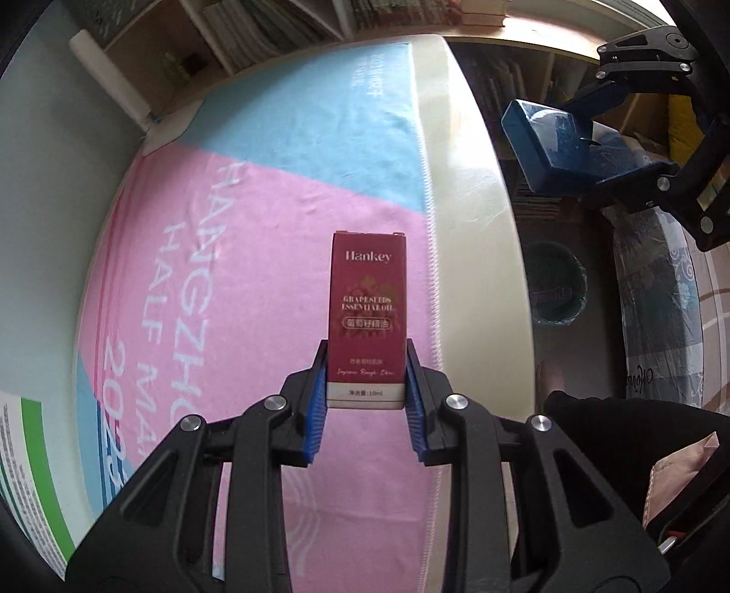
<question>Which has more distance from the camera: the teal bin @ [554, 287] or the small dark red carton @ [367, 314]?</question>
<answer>The teal bin.</answer>
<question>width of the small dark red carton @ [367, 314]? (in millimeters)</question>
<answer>28 mm.</answer>
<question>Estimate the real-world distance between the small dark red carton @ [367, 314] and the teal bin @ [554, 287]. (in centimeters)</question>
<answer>88.0 cm.</answer>
